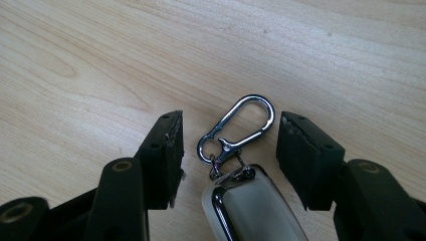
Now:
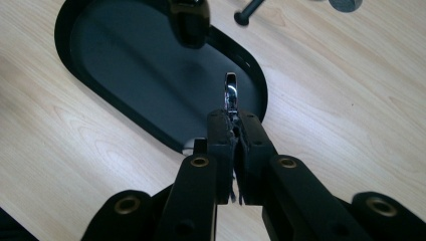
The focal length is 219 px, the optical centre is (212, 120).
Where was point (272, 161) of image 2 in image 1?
on the gripper
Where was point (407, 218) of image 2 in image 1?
on the gripper
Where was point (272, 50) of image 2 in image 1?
out of view
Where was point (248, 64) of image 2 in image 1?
out of view
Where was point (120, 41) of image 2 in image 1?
out of view
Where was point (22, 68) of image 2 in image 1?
out of view
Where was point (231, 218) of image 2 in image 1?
[222, 69]
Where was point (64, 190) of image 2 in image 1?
out of view
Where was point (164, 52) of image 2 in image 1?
out of view
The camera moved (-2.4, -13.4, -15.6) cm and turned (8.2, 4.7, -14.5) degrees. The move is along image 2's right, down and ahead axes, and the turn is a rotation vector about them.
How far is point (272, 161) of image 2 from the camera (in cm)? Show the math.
In image 1: it moves with the camera, so can't triangulate
Depth ≈ 7.4 cm
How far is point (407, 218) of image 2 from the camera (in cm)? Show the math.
In image 1: it moves with the camera, so can't triangulate
Depth ≈ 5.3 cm
